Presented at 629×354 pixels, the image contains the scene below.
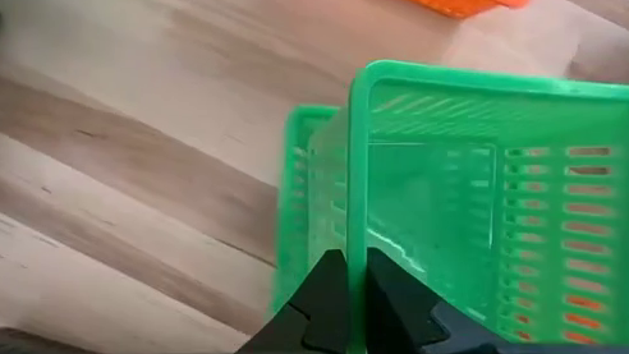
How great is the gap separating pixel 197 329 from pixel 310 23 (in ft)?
0.643

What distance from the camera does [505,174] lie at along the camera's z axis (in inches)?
6.65

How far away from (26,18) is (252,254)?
7.79 inches

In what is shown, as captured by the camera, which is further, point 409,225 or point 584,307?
point 409,225

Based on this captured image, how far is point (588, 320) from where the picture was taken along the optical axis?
138 mm

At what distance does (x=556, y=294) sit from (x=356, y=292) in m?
0.102

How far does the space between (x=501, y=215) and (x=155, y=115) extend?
0.198 metres

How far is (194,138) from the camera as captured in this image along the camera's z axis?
24.9 cm

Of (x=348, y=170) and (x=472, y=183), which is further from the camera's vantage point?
(x=472, y=183)

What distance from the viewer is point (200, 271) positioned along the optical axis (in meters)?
0.246

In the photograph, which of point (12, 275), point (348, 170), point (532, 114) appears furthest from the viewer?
point (12, 275)

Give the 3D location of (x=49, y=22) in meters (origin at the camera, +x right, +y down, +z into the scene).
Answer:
(-0.160, -0.093, 0.250)

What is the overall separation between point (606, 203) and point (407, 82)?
0.087 meters

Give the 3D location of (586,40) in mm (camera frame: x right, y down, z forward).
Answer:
(164, -82, 251)

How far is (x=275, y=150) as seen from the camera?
249mm

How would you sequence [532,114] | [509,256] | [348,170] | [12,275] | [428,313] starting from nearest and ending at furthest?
[428,313] → [348,170] → [532,114] → [509,256] → [12,275]

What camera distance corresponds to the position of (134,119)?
24.9 centimetres

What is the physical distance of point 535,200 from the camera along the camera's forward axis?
6.17 inches

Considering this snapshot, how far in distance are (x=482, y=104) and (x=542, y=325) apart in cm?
9.2

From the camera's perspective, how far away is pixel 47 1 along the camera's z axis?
250 millimetres

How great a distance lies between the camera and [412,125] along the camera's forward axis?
14.8 cm

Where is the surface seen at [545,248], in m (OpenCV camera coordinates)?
(0.086, 0.027, 0.153)

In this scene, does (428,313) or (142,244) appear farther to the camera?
(142,244)
